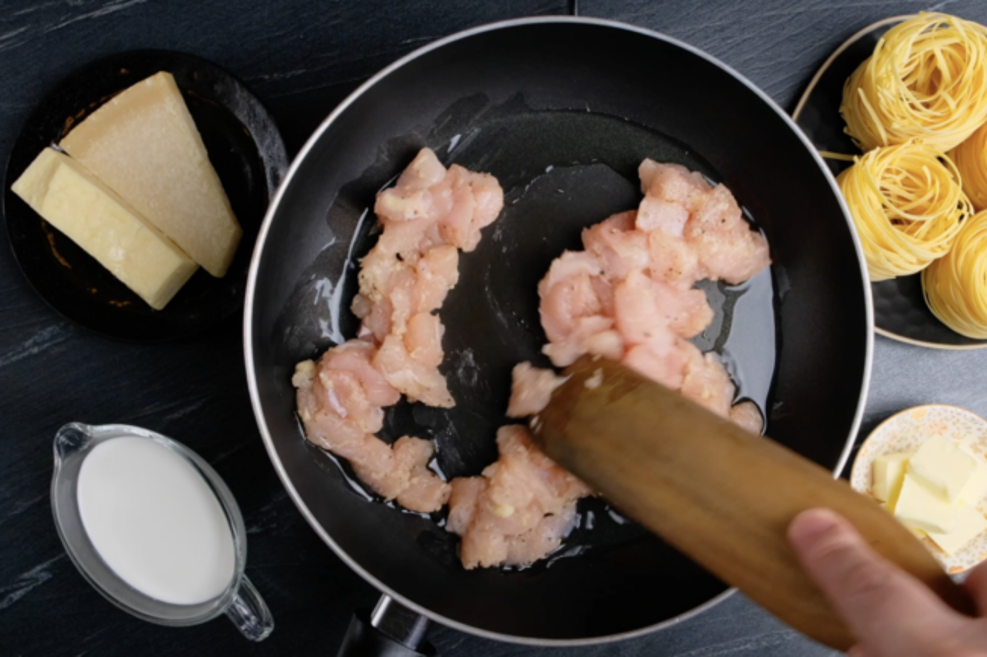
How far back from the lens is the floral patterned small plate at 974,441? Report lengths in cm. Roughly 43.1 cm.
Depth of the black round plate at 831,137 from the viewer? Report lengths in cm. Roughly 42.6 cm.
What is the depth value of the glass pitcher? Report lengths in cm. Roughly 38.0 cm.
